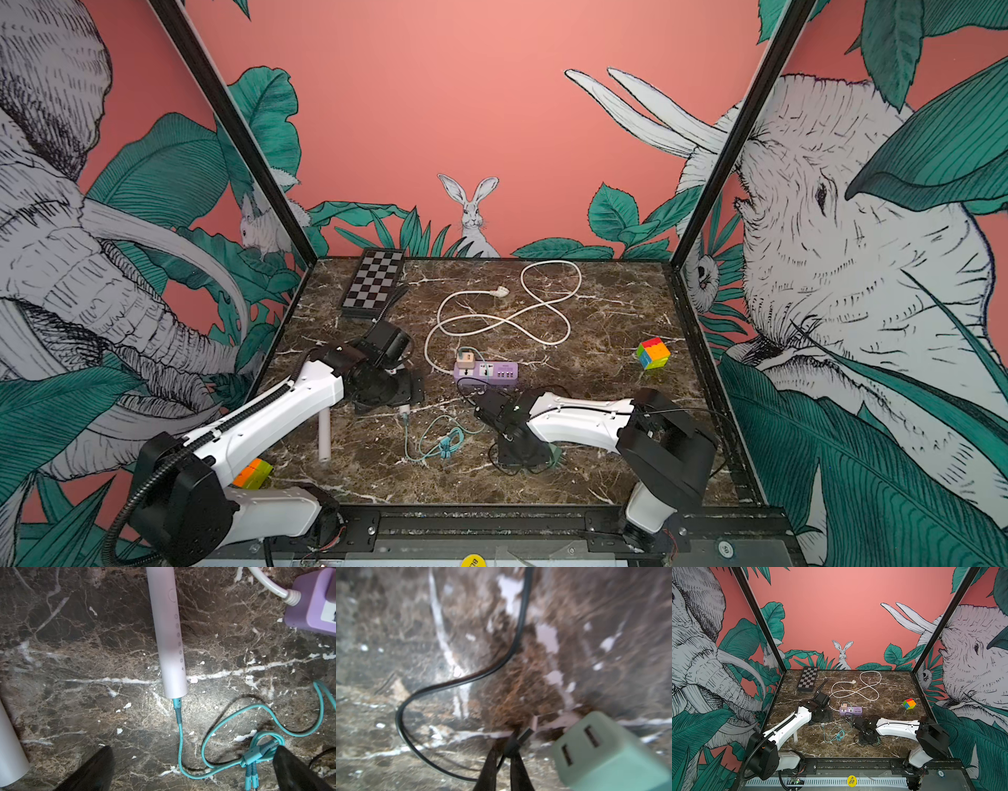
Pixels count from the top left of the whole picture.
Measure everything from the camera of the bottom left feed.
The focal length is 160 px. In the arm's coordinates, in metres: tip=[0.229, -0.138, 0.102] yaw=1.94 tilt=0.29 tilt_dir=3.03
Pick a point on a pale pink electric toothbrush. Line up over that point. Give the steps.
Pale pink electric toothbrush: at (165, 620)
Where the gripper would land: (182, 697)
Error right in the picture ≈ -0.015 m
Error up in the picture ≈ 0.072 m
Picture right, in the arm's axes = (cos(yaw), sin(yaw)) = (cos(1.94), sin(1.94)) = (-0.361, 0.933)
Picture up, in the arm's axes = (-sin(yaw), cos(yaw)) = (-0.933, -0.361)
Move = error right × picture right + error up × picture up = -0.015 × (-0.361, 0.933) + 0.072 × (-0.933, -0.361) = (-0.062, -0.040) m
New position = tip + move = (0.229, -0.138) + (-0.062, -0.040) = (0.167, -0.178) m
Distance to move = √((-0.062)² + (-0.040)²) = 0.074 m
Lined up before moving (within 0.02 m)? 0.074 ≥ 0.02, so no
